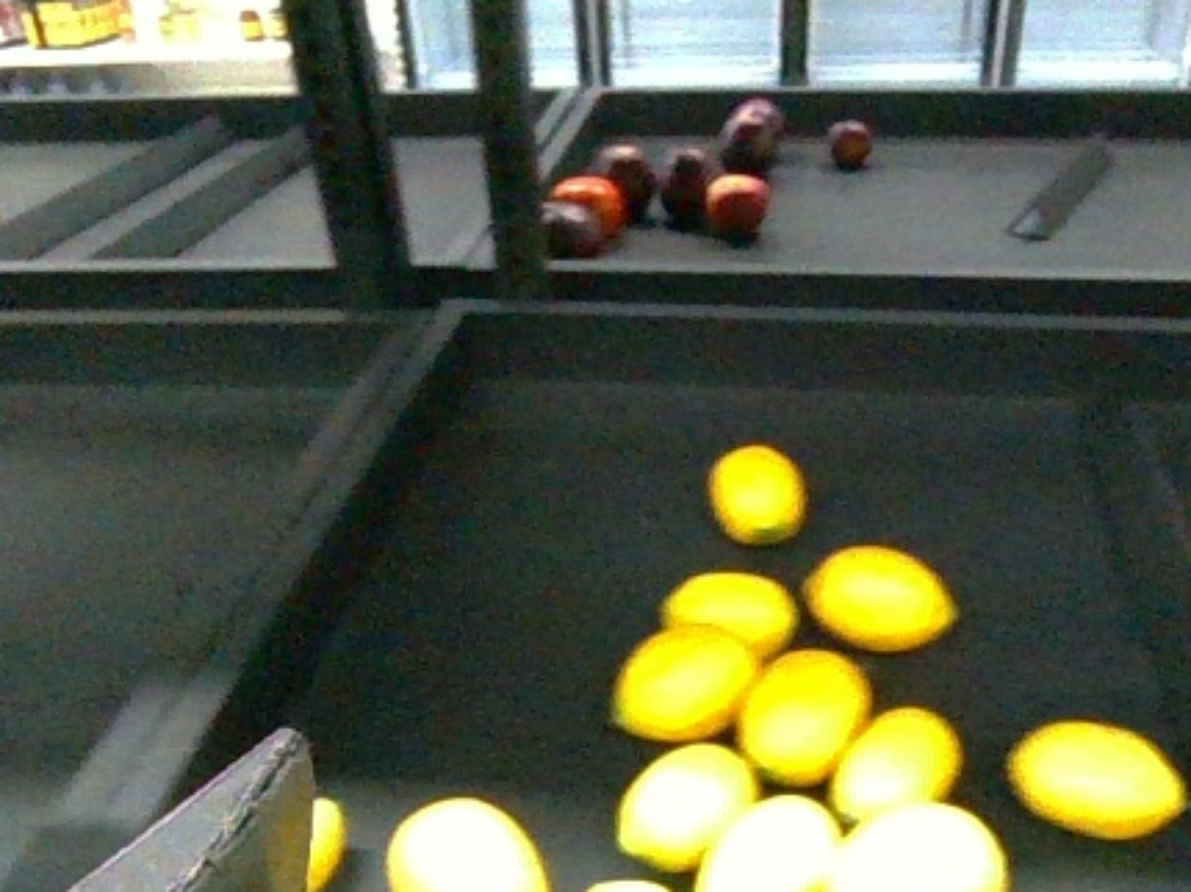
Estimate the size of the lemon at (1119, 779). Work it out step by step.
Actual size ≈ 8.5 cm
Edges: (1009, 779), (1181, 779)
Apparent size = 1181 - 1009 = 172 px
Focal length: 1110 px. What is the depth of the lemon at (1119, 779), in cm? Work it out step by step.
Distance = focal length · actual size / apparent size = 1110 · 8.5 / 172 = 54.9 cm
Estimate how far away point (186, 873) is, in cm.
7.8
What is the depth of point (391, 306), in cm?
96.5
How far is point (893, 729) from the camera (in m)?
0.582
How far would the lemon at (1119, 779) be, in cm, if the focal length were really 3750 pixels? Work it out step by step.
Distance = focal length · actual size / apparent size = 3750 · 8.5 / 172 = 185.3 cm
